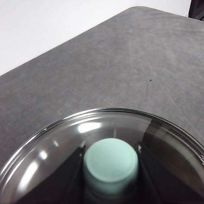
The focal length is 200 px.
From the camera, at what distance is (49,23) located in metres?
0.521

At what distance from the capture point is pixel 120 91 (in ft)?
1.385

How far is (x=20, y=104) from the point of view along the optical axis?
1.341ft

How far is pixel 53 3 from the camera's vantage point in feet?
1.658

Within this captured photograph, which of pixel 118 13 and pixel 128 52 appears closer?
pixel 128 52

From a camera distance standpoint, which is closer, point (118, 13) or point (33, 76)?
point (33, 76)

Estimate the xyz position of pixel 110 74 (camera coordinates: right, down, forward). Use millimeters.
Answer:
(21, -65, 467)

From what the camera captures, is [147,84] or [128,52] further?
[128,52]

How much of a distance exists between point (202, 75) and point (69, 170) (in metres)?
0.447

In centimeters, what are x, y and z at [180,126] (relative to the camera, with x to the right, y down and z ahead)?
(14.1, 4.3, 35.1)

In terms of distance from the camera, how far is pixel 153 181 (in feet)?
0.254

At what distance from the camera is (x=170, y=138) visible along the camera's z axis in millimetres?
167

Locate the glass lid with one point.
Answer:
(51,149)

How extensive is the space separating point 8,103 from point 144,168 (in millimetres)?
386

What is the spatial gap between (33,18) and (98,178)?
1.576ft

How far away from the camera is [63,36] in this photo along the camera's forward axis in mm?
573

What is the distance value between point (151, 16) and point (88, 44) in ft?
0.891

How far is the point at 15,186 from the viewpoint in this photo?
149mm
